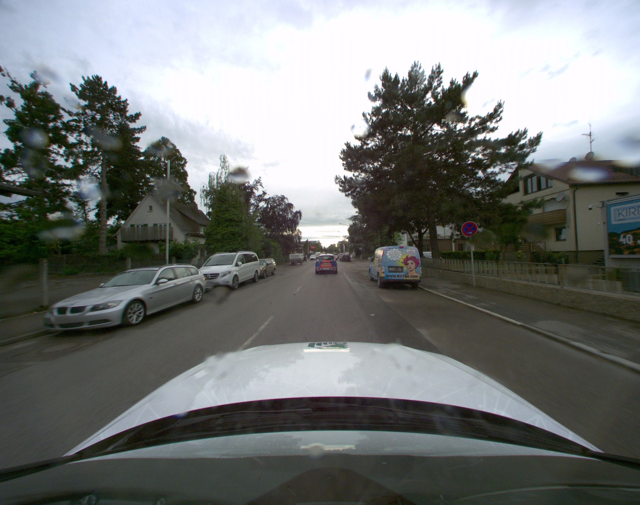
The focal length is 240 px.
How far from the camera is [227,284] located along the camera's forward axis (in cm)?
1123

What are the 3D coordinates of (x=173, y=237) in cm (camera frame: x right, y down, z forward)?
(-1767, -153, 2802)

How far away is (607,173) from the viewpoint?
69.2 feet

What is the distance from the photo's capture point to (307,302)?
7427mm

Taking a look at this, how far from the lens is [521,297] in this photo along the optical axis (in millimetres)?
7193

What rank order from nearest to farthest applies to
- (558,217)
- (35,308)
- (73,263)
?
(35,308)
(558,217)
(73,263)

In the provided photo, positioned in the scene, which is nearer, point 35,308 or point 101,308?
point 101,308

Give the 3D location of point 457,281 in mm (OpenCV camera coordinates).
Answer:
(5952, 1360, 10693)

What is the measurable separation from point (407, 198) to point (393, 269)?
4.98 meters

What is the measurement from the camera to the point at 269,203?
157 ft

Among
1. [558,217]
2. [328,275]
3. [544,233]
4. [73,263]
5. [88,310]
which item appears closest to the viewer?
[88,310]

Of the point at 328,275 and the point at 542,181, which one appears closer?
the point at 328,275

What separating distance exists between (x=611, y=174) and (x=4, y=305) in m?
38.3

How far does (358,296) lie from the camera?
821 cm

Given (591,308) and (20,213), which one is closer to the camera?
(591,308)

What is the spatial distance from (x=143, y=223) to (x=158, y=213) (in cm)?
224

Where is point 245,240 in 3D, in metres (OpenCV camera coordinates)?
(-7.35, -0.98, 22.16)

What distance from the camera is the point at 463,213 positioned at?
12938 mm

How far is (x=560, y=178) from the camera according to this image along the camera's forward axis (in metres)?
20.7

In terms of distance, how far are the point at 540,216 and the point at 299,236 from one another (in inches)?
1376

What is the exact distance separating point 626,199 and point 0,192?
28171mm

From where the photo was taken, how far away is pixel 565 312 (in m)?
5.42

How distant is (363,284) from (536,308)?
6.52 meters
